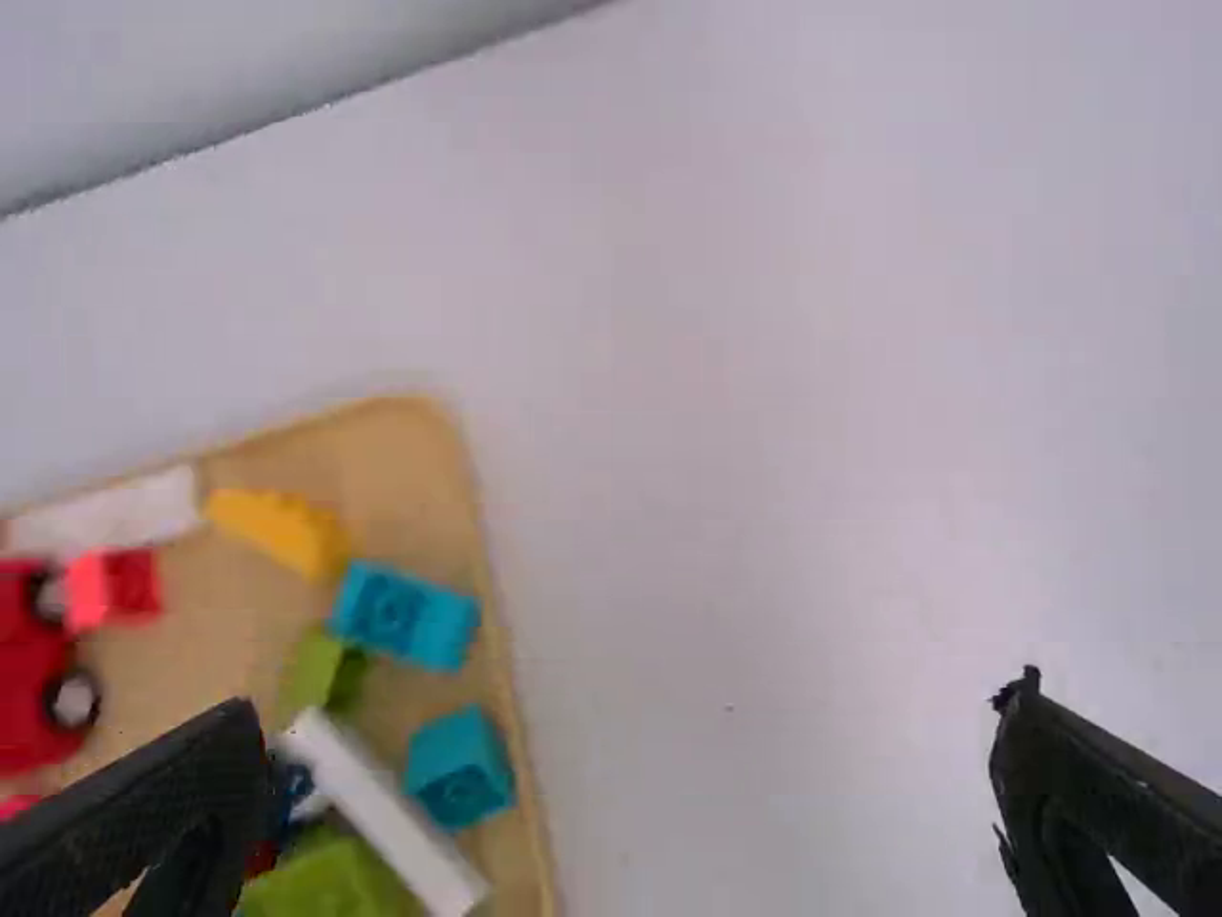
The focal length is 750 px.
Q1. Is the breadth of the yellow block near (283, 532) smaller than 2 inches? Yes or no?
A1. Yes.

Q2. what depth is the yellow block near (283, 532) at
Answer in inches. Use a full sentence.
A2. The distance from the camera to the yellow block near (283, 532) is 12.3 inches.

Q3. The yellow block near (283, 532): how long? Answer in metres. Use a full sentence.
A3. The object referred to as the yellow block near (283, 532) is roughly 0.061 metres long.

